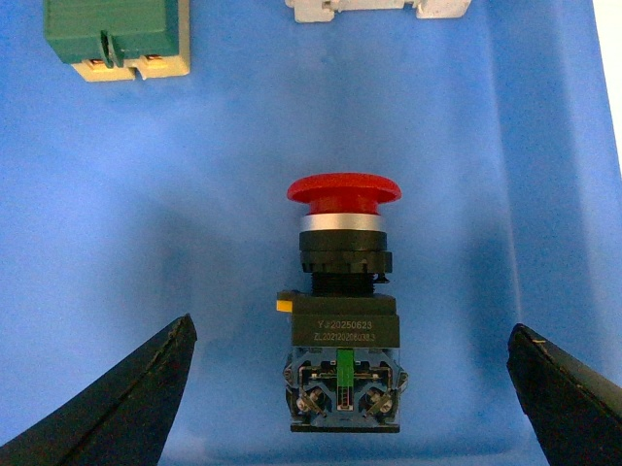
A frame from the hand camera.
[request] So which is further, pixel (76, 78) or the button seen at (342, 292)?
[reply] pixel (76, 78)
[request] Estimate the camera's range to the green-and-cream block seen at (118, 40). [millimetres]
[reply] 135 mm
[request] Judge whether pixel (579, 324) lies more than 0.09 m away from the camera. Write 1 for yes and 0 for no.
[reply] 1
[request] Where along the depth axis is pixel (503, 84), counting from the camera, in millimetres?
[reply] 155 mm
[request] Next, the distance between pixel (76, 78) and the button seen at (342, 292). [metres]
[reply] 0.143 m
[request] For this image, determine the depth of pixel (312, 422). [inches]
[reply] 4.4 in
